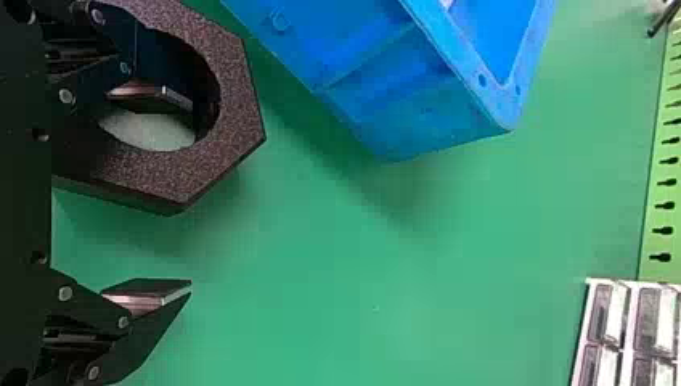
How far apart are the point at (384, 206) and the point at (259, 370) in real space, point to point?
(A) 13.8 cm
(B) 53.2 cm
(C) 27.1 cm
(A) 13.8 cm
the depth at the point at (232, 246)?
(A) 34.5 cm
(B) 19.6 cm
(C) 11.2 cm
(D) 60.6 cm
(B) 19.6 cm
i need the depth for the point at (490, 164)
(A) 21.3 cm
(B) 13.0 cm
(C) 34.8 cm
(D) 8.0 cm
(C) 34.8 cm
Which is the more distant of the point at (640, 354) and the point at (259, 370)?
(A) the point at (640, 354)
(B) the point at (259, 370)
(A) the point at (640, 354)
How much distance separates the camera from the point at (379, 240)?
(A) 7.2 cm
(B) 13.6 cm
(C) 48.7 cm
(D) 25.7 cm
(D) 25.7 cm
